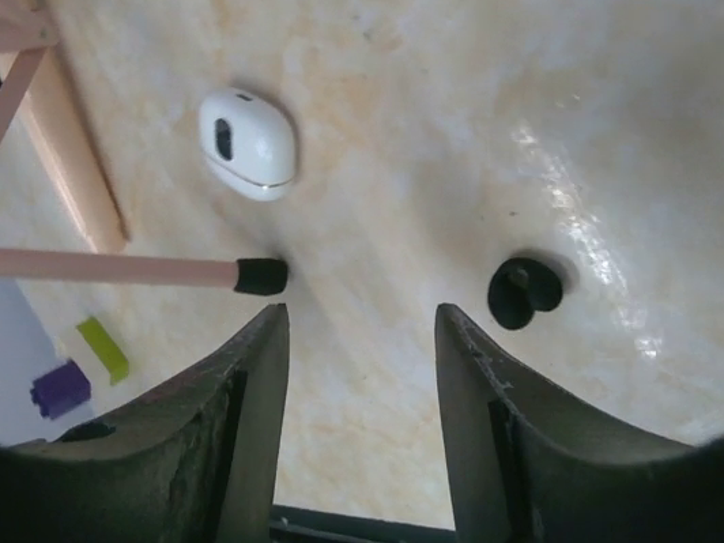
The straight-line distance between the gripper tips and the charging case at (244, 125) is 127 mm.
